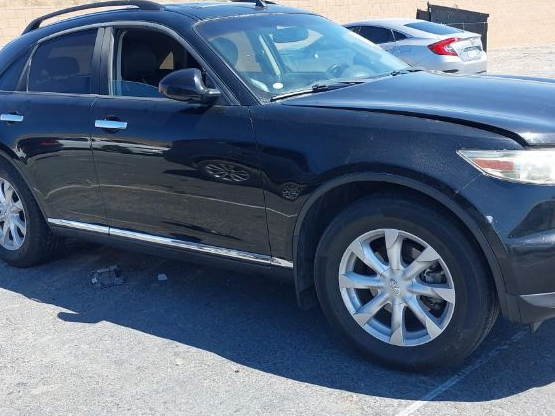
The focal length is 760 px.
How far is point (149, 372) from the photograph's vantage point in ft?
12.9

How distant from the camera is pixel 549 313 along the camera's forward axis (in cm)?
333

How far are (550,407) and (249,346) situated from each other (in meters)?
1.58

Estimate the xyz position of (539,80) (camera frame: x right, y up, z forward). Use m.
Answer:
(1.52, 0.74, 4.44)

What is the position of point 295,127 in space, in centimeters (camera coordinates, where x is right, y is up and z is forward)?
(9, 41, 386)

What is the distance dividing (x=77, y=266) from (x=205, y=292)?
4.19 ft

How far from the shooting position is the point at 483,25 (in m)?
23.4

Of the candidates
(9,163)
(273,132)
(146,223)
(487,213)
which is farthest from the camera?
(9,163)

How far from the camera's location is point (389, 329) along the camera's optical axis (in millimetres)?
3728

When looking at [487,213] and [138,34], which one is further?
[138,34]

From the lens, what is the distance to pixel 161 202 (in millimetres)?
4515

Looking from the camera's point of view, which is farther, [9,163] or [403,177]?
[9,163]

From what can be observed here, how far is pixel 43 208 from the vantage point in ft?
17.6

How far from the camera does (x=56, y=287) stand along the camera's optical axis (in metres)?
5.32

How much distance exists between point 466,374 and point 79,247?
3554mm

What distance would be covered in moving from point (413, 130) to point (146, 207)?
6.05ft

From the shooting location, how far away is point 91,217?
16.5 feet

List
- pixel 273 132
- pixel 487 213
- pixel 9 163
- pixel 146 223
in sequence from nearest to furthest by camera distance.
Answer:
pixel 487 213 → pixel 273 132 → pixel 146 223 → pixel 9 163

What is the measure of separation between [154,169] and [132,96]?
1.81ft

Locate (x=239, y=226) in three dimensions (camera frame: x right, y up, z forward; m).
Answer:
(-0.21, -0.10, 4.16)

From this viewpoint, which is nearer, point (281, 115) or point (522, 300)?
point (522, 300)

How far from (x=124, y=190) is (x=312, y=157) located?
4.82ft

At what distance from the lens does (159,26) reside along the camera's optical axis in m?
4.67
